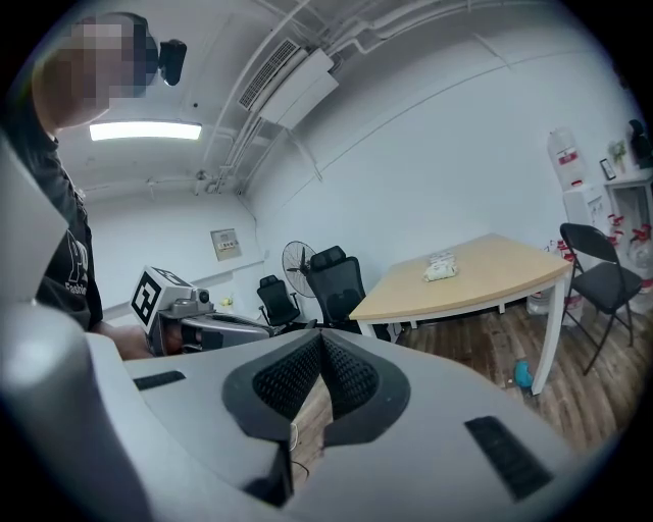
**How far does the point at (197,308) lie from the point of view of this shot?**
18 cm

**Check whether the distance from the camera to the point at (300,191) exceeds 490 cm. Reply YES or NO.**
NO

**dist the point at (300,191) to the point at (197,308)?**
223 cm

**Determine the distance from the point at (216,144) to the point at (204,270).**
202 cm

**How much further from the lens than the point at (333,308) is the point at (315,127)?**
40 cm

